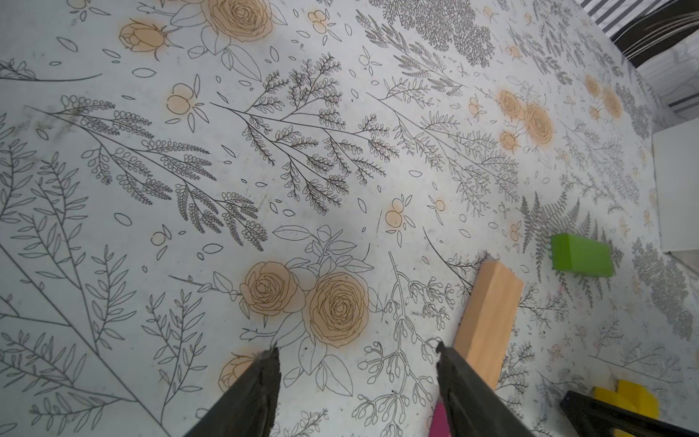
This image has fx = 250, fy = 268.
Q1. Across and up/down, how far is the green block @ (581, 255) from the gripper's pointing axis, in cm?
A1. Move the gripper 20.1 centimeters right and 3.5 centimeters down.

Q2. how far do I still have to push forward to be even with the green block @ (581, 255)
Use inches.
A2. 4.6 inches forward.

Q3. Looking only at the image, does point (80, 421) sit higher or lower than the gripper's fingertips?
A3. Point (80, 421) is lower in the image.

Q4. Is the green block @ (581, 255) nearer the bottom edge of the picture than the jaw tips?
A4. No.

